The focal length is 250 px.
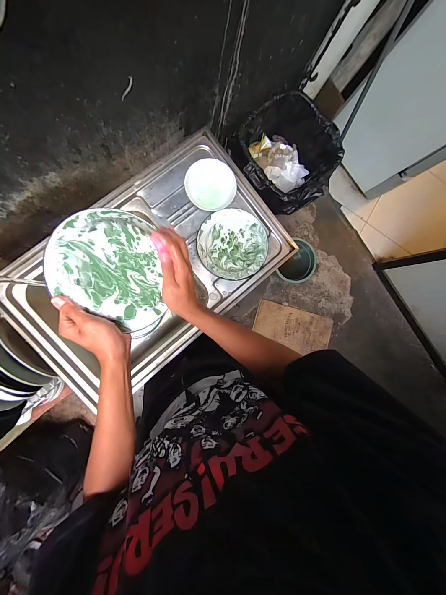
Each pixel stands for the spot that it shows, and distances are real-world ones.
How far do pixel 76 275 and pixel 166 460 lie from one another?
28.3cm

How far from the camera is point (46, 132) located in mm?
478

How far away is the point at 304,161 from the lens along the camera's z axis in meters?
1.178

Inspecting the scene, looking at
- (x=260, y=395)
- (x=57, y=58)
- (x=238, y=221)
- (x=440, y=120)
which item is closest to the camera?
(x=260, y=395)

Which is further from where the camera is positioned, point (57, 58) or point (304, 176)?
point (304, 176)

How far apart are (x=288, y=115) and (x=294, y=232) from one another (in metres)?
0.658

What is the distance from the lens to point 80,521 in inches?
13.17

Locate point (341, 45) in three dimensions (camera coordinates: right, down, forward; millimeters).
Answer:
(382, -811, 797)

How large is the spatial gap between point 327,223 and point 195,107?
121.5cm

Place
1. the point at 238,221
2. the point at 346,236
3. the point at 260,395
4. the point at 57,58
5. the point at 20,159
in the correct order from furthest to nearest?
the point at 346,236
the point at 238,221
the point at 20,159
the point at 57,58
the point at 260,395

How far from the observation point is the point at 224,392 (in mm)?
423

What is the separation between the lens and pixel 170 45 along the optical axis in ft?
1.608

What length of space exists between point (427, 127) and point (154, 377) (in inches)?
61.33

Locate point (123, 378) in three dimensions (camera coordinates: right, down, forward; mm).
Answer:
(-160, 129, 396)

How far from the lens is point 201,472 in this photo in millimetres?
263

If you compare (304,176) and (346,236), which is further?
(346,236)

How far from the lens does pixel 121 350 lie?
0.389 m

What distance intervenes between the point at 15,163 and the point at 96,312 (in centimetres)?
37.4

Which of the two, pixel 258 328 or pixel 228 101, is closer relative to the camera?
pixel 228 101

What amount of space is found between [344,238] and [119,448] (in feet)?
5.685

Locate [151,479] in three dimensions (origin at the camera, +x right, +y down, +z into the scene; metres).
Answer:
(-0.083, 0.212, 0.288)

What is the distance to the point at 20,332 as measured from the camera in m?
0.669

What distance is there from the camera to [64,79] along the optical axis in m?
0.421
